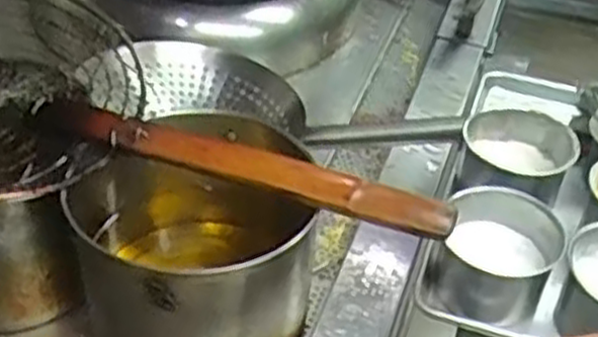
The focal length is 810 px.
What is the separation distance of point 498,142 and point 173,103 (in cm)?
47.0

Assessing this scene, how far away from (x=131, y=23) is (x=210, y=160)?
24.23 inches

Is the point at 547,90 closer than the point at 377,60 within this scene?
Yes

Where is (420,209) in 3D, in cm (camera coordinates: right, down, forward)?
(11.0, 3.8, 73.2)

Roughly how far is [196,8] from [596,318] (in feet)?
2.549

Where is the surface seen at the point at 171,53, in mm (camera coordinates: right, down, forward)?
(-177, -161, 1138)

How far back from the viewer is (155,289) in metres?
0.685

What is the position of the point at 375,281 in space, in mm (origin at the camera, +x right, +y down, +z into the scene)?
(86, 127, 903)

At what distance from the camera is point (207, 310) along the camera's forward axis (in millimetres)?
726

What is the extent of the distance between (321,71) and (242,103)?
0.197 m

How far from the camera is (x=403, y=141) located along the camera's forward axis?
1.022 m

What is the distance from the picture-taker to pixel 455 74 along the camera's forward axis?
1.251 meters

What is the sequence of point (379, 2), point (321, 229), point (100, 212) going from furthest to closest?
point (379, 2) > point (321, 229) > point (100, 212)

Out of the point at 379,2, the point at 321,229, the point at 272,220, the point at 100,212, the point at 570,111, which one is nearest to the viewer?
the point at 100,212

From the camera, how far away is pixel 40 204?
749mm

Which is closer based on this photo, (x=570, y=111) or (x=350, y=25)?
(x=570, y=111)

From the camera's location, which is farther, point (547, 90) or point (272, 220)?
point (547, 90)

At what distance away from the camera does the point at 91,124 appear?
0.782 metres

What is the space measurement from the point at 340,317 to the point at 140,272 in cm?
25.5

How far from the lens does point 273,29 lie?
1296 millimetres

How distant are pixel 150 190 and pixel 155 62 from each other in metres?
0.323

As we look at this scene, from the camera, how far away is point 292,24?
131.3cm

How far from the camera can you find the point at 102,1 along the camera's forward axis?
1286 millimetres
